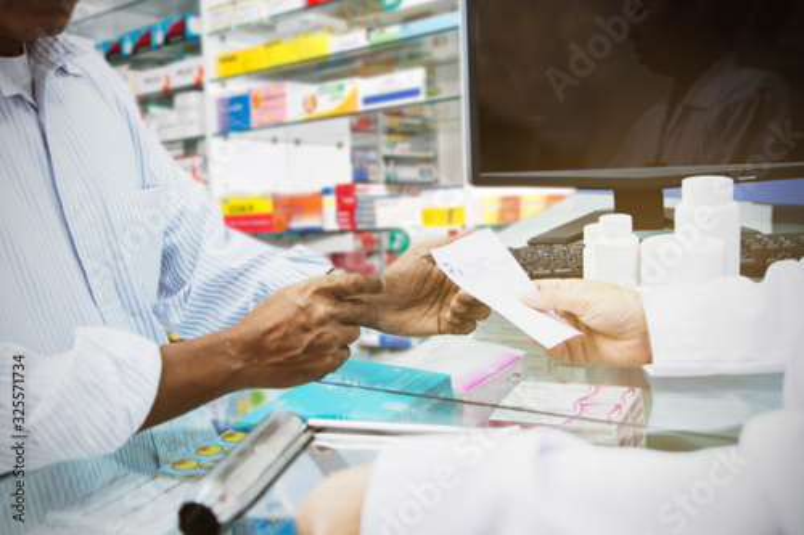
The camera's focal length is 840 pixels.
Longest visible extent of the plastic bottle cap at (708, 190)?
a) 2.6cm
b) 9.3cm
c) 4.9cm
c)
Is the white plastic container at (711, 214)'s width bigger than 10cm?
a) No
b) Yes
a)
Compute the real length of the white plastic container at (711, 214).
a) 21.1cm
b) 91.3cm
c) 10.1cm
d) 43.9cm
c)
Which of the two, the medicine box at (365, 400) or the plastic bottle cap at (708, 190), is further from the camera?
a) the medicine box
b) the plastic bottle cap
b)
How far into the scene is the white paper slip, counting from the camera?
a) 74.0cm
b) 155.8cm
a)
